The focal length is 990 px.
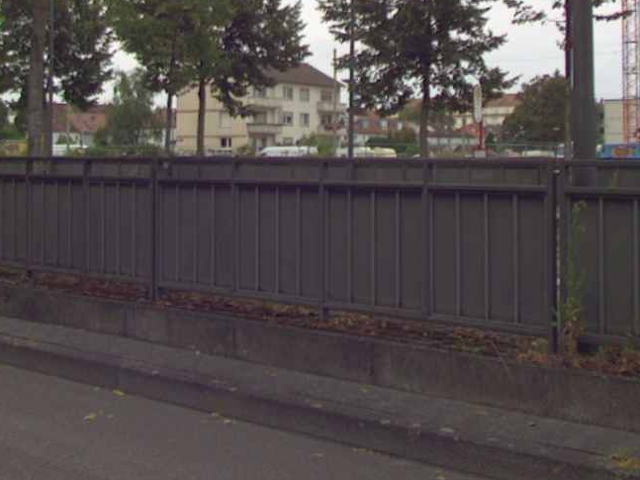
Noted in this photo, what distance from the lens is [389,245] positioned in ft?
18.2

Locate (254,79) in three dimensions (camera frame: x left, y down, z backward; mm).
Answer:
(2506, -5922, -37241)

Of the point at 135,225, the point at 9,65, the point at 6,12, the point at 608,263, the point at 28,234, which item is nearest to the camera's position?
the point at 608,263

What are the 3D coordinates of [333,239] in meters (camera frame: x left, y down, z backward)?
(-0.08, -0.01, -5.77)

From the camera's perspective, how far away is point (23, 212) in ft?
24.7

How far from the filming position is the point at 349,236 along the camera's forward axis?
5727mm

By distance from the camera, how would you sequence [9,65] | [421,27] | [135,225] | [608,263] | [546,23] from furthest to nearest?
[9,65], [421,27], [546,23], [135,225], [608,263]

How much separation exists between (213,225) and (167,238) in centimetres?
46

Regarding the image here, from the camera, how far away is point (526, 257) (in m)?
5.03

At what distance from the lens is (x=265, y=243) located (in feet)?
20.0

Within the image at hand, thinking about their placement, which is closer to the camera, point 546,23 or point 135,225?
point 135,225

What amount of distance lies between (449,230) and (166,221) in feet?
6.97

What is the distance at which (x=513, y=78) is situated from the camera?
31868 mm

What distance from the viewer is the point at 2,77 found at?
44.7 metres

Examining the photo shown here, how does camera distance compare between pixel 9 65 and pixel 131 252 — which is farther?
pixel 9 65

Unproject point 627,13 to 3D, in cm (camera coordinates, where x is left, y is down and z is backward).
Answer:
(-516, -371, -1681)

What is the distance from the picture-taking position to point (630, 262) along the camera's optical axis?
478cm

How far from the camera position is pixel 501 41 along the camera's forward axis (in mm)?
31880

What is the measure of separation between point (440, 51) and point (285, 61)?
914cm

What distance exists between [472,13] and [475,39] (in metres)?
2.11

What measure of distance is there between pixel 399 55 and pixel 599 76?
2717 centimetres

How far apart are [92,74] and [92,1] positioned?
3487mm

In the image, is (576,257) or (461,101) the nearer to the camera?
(576,257)
